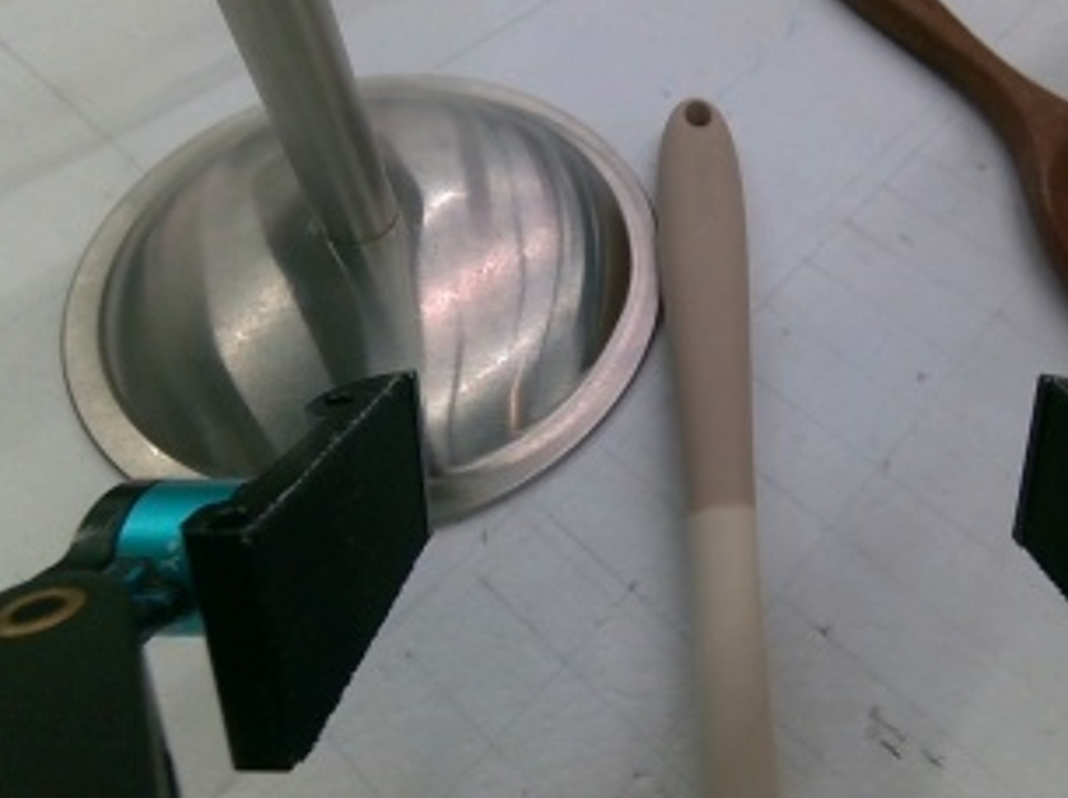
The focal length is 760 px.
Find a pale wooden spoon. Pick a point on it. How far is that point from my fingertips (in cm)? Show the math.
Where the fingertips would meet: pixel (713, 428), depth ≈ 11.4 cm
Pale wooden spoon: pixel (712, 414), depth ≈ 16.2 cm
Ahead = object depth − fingertip depth = 16.2 − 11.4 = 4.8 cm
Right of the fingertips ≈ 0.4 cm
Down from the fingertips ≈ 0.0 cm
Distance = √(ahead² + right² + down²) = √(4.8² + 0.4² + 0.0²) = 4.8 cm
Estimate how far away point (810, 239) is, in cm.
21.0
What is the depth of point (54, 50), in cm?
23.6
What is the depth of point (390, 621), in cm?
15.3
